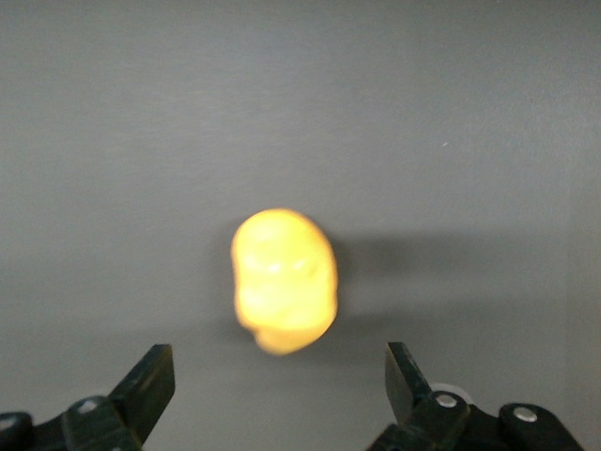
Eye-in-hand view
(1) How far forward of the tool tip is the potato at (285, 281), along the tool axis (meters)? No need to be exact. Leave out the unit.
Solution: 0.06
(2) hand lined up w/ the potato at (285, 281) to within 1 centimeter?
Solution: No
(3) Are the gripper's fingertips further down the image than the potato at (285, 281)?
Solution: Yes
